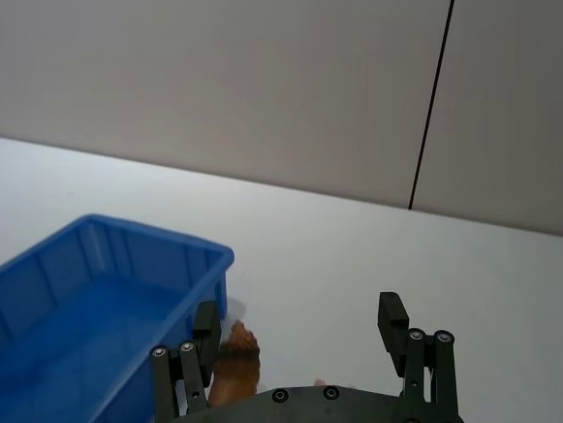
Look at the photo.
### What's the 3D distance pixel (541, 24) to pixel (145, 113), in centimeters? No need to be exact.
That's roughly 57 centimeters.

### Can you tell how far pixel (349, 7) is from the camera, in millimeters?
It's about 480 millimeters away.

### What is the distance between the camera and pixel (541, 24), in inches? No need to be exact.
About 16 inches.

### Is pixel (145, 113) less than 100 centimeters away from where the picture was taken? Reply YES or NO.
YES.

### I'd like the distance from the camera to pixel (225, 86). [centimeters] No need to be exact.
I'd say 59 centimeters.

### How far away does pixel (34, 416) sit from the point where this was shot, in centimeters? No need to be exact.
The camera is 29 centimeters from pixel (34, 416).

